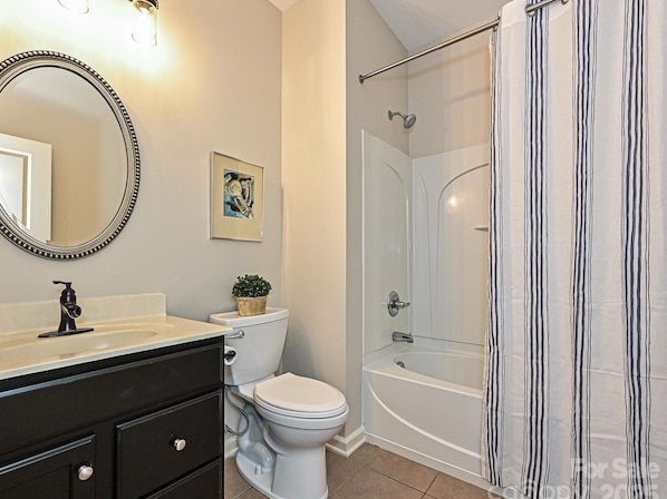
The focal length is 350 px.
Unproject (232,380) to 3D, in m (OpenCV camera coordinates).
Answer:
(-0.48, 0.63, 1.66)

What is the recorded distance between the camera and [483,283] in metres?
2.36

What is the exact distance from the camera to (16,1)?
1194mm

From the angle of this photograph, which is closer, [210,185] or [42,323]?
[42,323]

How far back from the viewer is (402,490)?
63.2 inches

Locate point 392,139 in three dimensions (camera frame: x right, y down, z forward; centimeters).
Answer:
(40, -76, 246)

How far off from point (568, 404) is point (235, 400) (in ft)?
5.00

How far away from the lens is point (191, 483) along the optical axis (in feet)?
3.65

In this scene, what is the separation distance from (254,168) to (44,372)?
147 centimetres

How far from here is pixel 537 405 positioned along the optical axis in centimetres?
149

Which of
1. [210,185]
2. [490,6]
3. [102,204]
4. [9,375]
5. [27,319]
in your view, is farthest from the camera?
[490,6]

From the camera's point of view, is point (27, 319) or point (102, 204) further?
point (102, 204)

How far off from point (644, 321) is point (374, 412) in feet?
4.36

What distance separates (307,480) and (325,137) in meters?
1.73

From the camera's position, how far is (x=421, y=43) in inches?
106

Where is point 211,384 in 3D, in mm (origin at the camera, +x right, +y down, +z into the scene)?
(-414, 460, 1176)

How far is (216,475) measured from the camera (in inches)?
46.7

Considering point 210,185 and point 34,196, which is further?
point 210,185

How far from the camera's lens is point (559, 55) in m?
1.51

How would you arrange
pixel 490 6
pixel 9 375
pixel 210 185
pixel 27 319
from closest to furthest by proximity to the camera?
pixel 9 375, pixel 27 319, pixel 210 185, pixel 490 6

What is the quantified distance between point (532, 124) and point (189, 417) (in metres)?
1.77

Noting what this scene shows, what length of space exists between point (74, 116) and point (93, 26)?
0.38 metres

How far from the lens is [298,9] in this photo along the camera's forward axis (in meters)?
2.20
